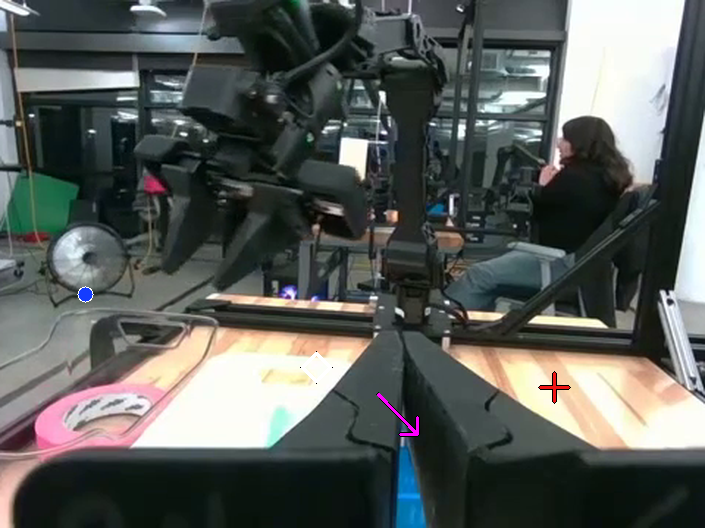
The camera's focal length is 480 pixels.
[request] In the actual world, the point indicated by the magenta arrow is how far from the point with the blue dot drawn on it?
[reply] 3962 millimeters.
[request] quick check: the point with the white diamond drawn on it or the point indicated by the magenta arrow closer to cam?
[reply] The point indicated by the magenta arrow.
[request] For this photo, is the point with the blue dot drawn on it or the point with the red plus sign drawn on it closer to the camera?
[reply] The point with the red plus sign drawn on it.
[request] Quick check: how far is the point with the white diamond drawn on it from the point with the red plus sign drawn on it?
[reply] 340 millimeters.
